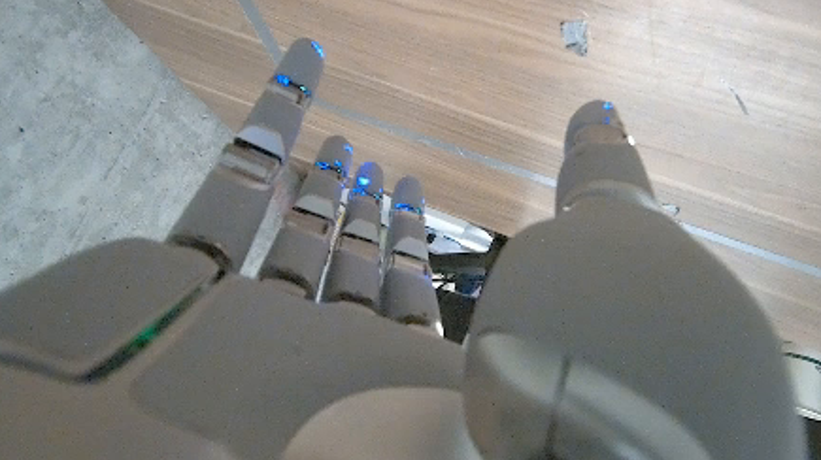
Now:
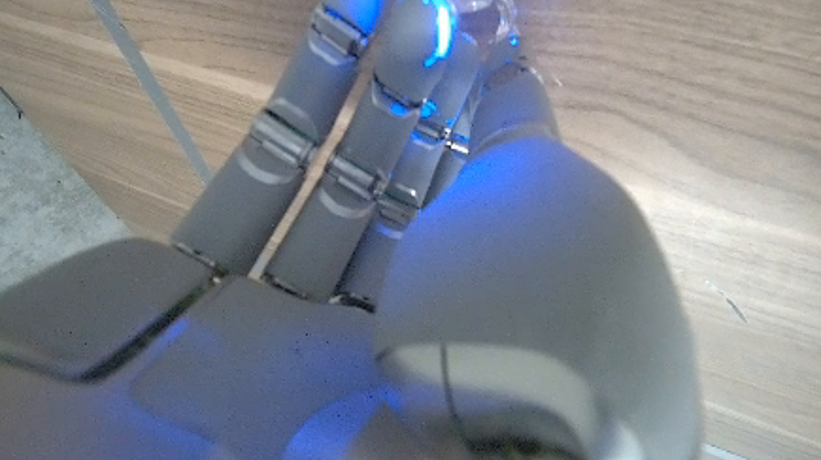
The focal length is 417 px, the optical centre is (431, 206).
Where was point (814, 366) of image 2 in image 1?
[795, 151]
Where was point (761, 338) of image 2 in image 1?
[757, 129]
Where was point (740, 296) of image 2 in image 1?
[748, 92]
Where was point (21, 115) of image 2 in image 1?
out of view
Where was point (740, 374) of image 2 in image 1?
[731, 162]
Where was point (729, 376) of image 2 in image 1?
[721, 164]
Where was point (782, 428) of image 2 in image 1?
[755, 206]
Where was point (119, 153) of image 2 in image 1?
out of view
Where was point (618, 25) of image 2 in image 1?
out of view
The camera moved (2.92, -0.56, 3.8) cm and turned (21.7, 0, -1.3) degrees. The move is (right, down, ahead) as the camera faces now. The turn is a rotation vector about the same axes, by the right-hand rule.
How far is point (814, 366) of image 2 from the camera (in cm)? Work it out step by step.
In image 1: (795, 151)
Lens distortion: small, but non-square pixels can throw off triangulation
Depth by eye ~ 22.9 cm
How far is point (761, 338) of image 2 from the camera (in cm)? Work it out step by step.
In image 1: (757, 129)
Lens distortion: small, but non-square pixels can throw off triangulation
Depth by eye ~ 22.9 cm
